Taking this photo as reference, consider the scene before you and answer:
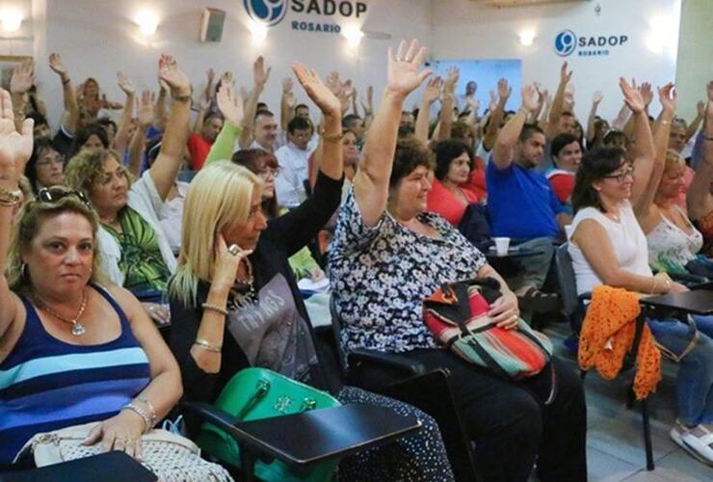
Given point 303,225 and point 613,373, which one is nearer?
point 303,225

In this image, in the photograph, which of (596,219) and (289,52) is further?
(289,52)

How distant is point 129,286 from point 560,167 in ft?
12.3

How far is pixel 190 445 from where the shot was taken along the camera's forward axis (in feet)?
6.21

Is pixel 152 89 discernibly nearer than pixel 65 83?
No

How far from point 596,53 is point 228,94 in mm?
7655

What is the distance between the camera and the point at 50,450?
1.70 m

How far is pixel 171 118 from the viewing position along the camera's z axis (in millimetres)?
3518

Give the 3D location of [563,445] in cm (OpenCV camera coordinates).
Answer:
(76, 75, 277)

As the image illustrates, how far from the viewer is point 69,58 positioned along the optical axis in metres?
8.26

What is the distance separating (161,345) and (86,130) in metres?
3.43

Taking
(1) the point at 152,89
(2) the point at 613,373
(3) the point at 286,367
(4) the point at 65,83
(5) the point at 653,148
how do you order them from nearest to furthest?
(3) the point at 286,367
(2) the point at 613,373
(5) the point at 653,148
(4) the point at 65,83
(1) the point at 152,89

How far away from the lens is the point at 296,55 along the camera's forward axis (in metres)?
10.4

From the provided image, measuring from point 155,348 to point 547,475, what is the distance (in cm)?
158

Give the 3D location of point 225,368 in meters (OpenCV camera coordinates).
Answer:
(-0.39, 0.39, 2.27)

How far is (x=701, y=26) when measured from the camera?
8812 mm

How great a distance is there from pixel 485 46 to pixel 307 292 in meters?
8.84

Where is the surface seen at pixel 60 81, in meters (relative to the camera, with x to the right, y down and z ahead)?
(-3.23, -1.74, 8.20)

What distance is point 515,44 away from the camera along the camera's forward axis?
432 inches

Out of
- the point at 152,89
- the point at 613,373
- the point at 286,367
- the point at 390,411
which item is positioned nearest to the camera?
the point at 390,411

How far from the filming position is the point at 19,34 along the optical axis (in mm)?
7953

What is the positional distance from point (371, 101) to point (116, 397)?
28.1 feet

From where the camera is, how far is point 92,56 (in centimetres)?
845
